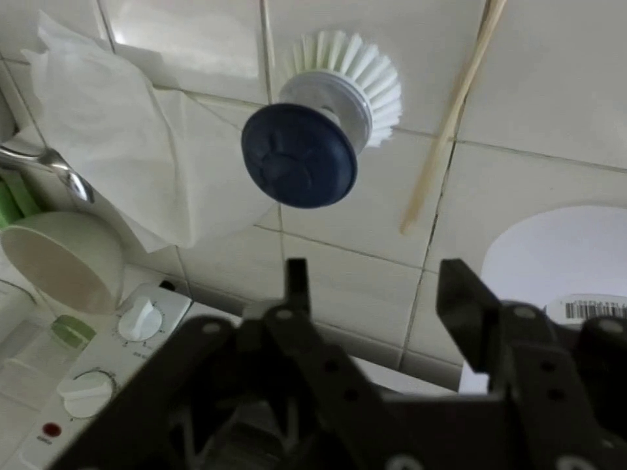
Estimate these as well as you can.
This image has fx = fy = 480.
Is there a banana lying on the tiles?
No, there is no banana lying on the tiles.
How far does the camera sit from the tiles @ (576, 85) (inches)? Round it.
9
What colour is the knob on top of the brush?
The knob on top of the brush is dark blue.
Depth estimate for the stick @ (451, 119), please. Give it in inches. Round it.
10
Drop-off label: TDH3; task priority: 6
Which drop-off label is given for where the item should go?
The drop-off label is TDH3.
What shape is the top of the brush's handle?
The top of the brush's handle is round.
